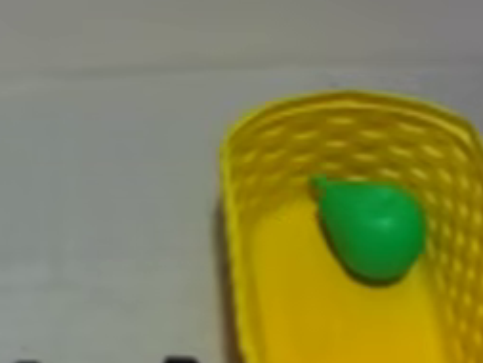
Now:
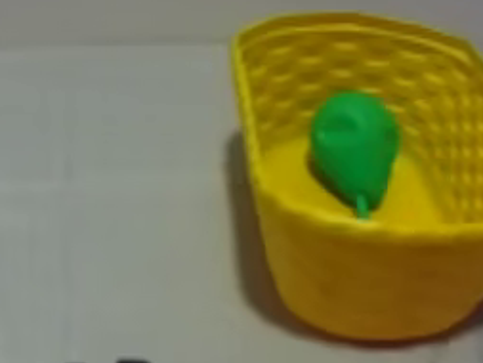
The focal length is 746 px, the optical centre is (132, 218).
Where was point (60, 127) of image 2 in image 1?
[45, 196]
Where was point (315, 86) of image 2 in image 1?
[309, 157]
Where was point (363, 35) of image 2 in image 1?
[361, 111]
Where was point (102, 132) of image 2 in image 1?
[88, 201]
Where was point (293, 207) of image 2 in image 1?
out of view
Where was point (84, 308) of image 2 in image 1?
out of view
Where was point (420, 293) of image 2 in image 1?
out of view
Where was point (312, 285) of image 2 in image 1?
out of view
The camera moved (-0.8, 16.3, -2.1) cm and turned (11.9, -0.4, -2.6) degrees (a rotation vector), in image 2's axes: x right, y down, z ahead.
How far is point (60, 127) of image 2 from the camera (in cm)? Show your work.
Same point in image 1: (45, 196)
Lens distortion: small
Without the rotation = (45, 196) rotated by (-11.9, 0.4, 2.6) degrees = (47, 348)
Parallax in y = 348 - 127 = 221 px
Pixels from centre = 348 - 218 = 130 px
Depth = (focal length · move down - pixels from centre · move ahead) / parallax = (746 · 16.3 - 130 · (-2.1)) / 221 = (12159.8 - (-273)) / 221 = 12432.8 / 221 = 56.3 cm
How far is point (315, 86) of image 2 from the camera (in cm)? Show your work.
Same point in image 1: (309, 157)
Lens distortion: too large to triangulate
Depth by eye ≈ 51.5 cm
